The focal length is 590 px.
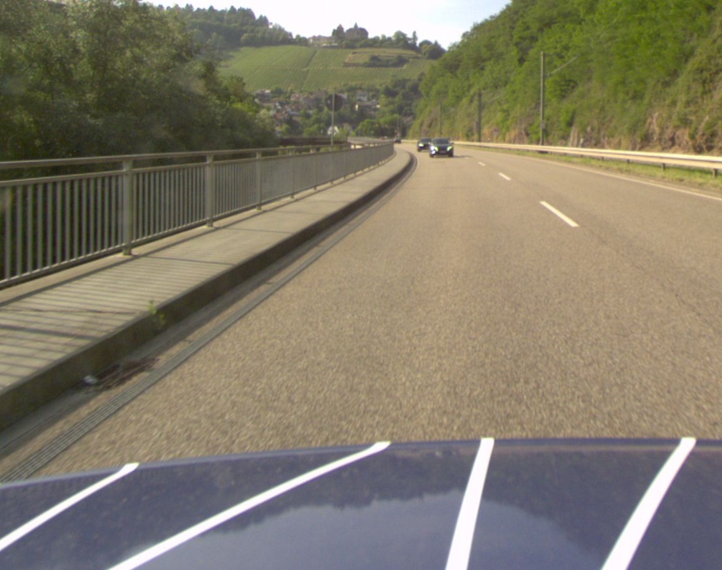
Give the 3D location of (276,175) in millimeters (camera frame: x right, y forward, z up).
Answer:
(-1711, 13220, 2353)

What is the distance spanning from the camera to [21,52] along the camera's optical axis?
122 ft

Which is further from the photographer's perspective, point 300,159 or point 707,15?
point 707,15

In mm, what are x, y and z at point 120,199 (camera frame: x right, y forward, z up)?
(-2727, 7703, 1068)

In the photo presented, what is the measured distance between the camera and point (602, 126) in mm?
46624

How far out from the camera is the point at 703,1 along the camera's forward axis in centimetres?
3083

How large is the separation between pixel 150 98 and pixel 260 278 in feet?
123

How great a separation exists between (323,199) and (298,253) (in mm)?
5973

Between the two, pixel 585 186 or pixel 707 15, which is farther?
pixel 707 15

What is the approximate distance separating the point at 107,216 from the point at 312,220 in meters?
4.80

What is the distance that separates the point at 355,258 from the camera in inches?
352

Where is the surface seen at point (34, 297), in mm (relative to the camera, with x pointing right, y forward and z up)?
(-3060, 6803, -26)

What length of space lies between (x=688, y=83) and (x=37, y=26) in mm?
38191

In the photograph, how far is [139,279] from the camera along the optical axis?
7498mm

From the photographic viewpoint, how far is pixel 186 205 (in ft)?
30.6

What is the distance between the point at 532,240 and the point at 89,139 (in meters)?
31.6

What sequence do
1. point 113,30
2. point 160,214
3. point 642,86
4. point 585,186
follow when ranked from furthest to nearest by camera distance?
point 642,86 → point 113,30 → point 585,186 → point 160,214

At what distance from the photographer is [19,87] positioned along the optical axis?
31733mm

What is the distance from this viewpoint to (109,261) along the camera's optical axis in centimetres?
765

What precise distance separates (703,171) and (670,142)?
21.3 m

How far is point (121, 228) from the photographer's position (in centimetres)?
779

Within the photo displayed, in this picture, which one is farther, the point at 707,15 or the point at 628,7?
the point at 628,7

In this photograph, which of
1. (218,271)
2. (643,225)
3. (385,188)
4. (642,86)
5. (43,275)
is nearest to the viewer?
(43,275)
